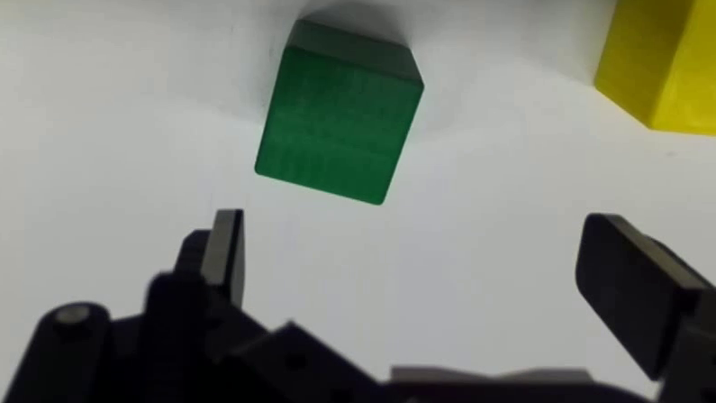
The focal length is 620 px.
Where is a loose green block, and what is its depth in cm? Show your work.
Location: (338, 120)
Endpoints: (272, 93), (410, 128)
Apparent size = √((410 − 272)² + (128 − 93)²) = 142 px
Actual size ≈ 5.0 cm
Distance = focal length × actual size ÷ apparent size = 620 × 5.0 ÷ 142 = 21.8 cm
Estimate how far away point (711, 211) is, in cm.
27.2
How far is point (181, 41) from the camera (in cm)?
26.0
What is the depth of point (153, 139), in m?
0.279
